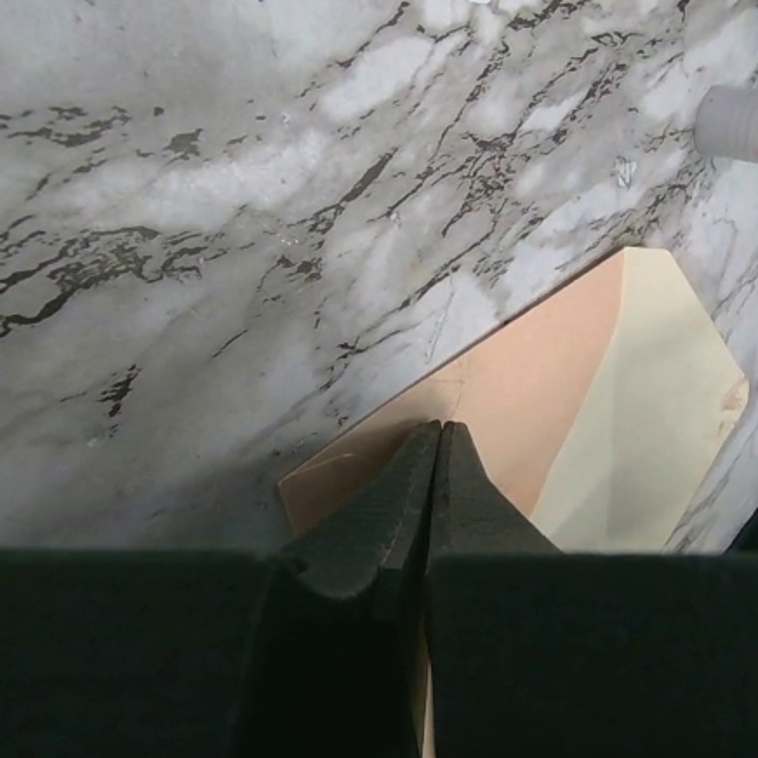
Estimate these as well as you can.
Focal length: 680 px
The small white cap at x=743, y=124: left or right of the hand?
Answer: Right.
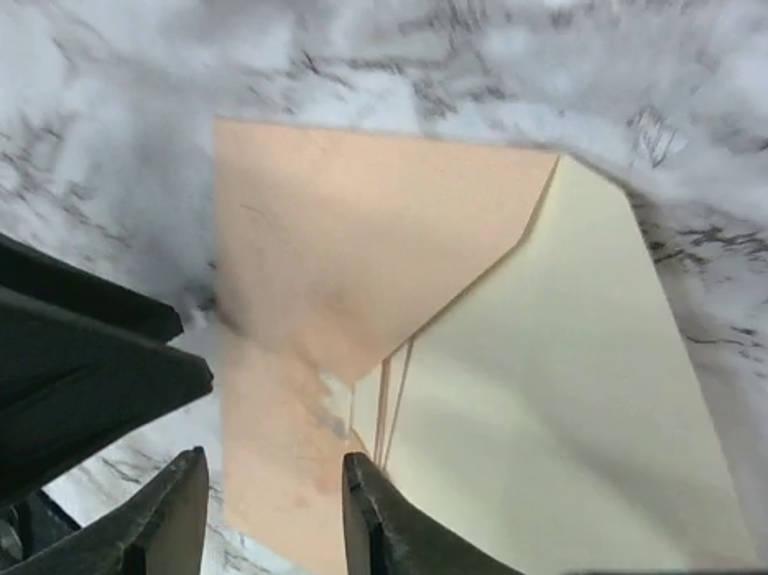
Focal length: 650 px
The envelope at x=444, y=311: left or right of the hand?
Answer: Right.
